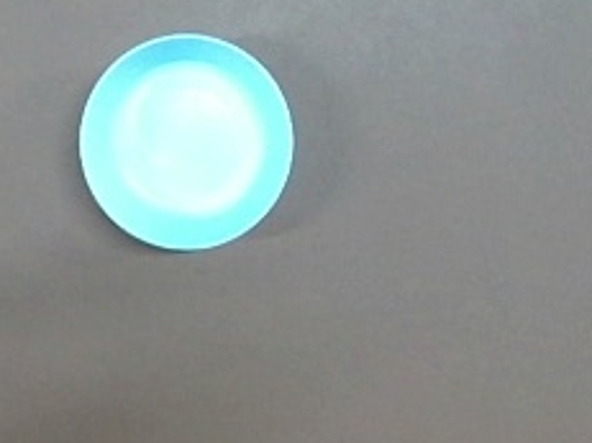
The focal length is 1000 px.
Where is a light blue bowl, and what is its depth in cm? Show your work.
Location: (188, 129)
Endpoints: (187, 34), (187, 249)
Apparent size = 249 - 34 = 215 px
True size ≈ 12.2 cm
Distance = focal length · true size / apparent size = 1000 · 12.2 / 215 = 56.7 cm
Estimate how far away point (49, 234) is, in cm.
61.2
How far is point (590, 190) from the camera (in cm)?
59.7
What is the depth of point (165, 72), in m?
0.571
